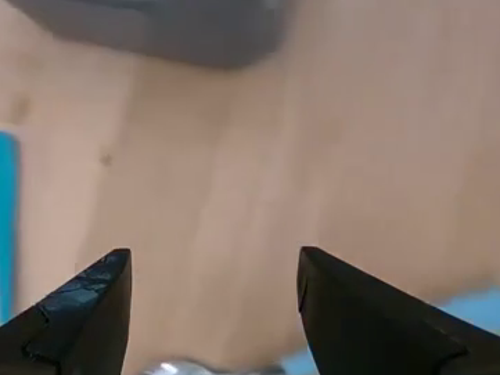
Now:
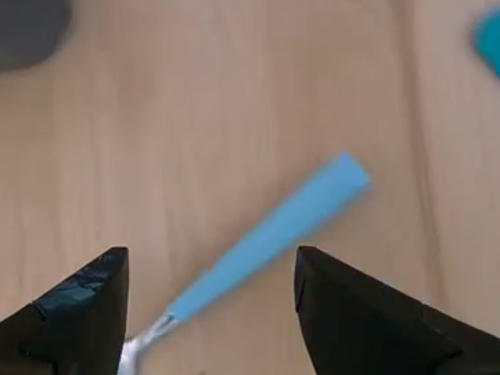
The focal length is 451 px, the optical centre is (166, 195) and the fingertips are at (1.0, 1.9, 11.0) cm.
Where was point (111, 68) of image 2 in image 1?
[298, 104]
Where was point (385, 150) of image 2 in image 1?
out of view
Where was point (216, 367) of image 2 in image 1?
out of view
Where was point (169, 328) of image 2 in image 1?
out of view
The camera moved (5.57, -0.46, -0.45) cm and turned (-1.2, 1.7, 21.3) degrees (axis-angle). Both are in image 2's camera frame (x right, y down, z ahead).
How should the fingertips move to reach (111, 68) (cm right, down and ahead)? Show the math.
Match in image 1: (298, 104)
Lens distortion: small
Corrected for the turn = (298, 104) rotated by (1.2, -1.7, -21.3) degrees = (241, 56)
Parallax in x = 241 − 111 = 130 px
Pixels from centre = 241 − 166 = 75 px
Depth = (focal length × move right − pixels from centre × move ahead) ÷ parallax = (451 × 5.57 − 75 × (-0.45)) ÷ 130 = (2512.07 − (-33.75)) ÷ 130 = 2545.82 ÷ 130 = 19.6 cm
Right of the camera = (x − centre x) × depth ÷ focal length = (111 − 166) × 19.6 ÷ 451 = -2.4 cm
Down from the camera = (y − centre y) × depth ÷ focal length = (68 − 195) × 19.6 ÷ 451 = -5.5 cm
Offset = (right, down, depth) − fingertips = (-2.4, -5.5, 19.6) − (1.0, 1.9, 11.0) = (-3.4, -7.4, 8.6) cm
Would the fingertips close on that exact spot? no
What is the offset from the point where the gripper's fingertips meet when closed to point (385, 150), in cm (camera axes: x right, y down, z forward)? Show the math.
Match in image 1: out of view, so can't triangulate
Depth by eye ≈ 16.7 cm
Right of the camera = (x − centre x) × depth ÷ focal length = (385 − 166) × 16.7 ÷ 451 = 8.1 cm
Down from the camera = (y − centre y) × depth ÷ focal length = (150 − 195) × 16.7 ÷ 451 = -1.7 cm
Offset = (right, down, depth) − fingertips = (8.1, -1.7, 16.7) − (1.0, 1.9, 11.0) = (7.1, -3.6, 5.7) cm
Would the fingertips close on that exact spot? no
